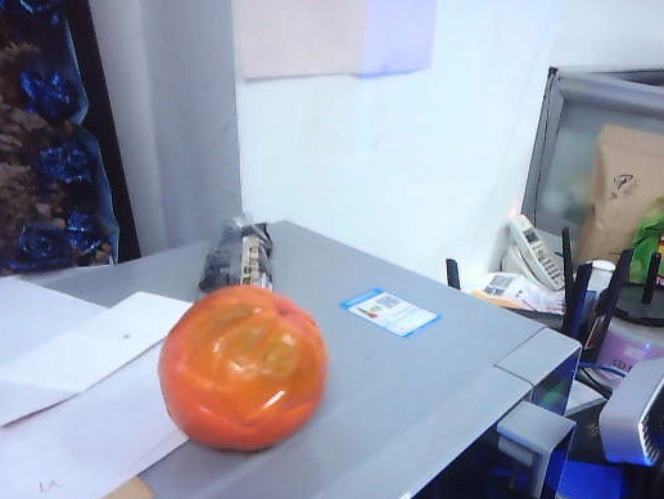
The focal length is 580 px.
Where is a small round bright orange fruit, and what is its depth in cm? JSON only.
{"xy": [242, 369], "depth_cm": 25.0}
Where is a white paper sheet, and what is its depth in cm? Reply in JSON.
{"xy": [55, 369], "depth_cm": 31.9}
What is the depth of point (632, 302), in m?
0.875
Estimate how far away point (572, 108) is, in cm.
114.5
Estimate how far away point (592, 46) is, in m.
1.193
